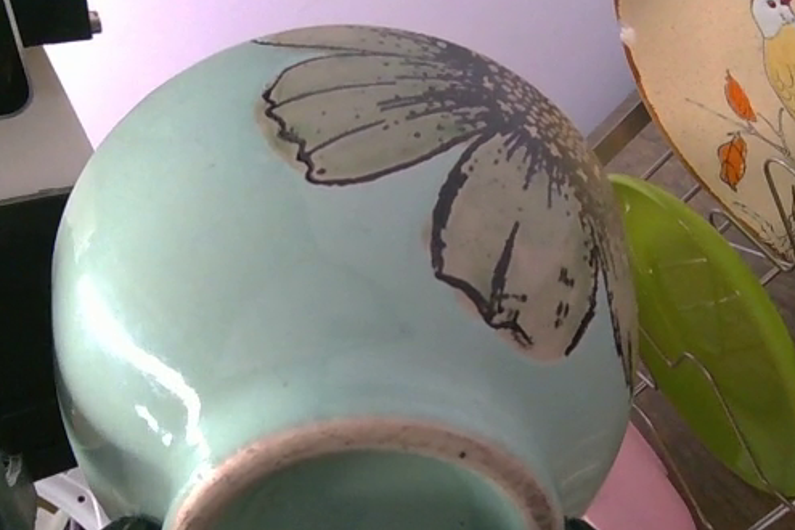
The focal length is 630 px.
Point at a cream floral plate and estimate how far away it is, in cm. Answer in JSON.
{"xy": [737, 31], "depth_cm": 25.3}
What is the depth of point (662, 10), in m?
0.27
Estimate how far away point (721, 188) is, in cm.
32.9
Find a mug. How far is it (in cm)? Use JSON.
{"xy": [346, 309], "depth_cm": 7.8}
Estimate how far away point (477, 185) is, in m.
0.09
